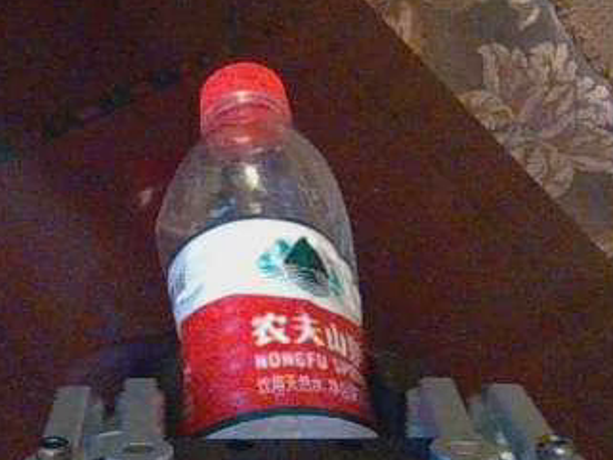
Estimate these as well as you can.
Question: From the camera's point of view, which is nearer: pixel (549, 2) or pixel (65, 344)?
Answer: The closer one is pixel (65, 344).

Question: I'd like the distance from the camera to pixel (575, 77).
Answer: I'd estimate 130.8 centimetres.

Question: Depth check: which is nearer the camera, pixel (396, 163) or pixel (23, 367)?
Answer: Pixel (23, 367) is the nearer one.

Question: camera to pixel (570, 126) distance pls
Answer: I'd say 131.5 centimetres.

Question: Is the separation between pixel (598, 298) and the camera under 21 centimetres? Answer yes or no.
Answer: No.

Question: What distance is there between pixel (570, 126) and pixel (396, 163)?
Answer: About 103.6 centimetres apart.

Question: In the actual world, pixel (575, 77) is how far from pixel (549, 2)?
Answer: approx 13.4 centimetres

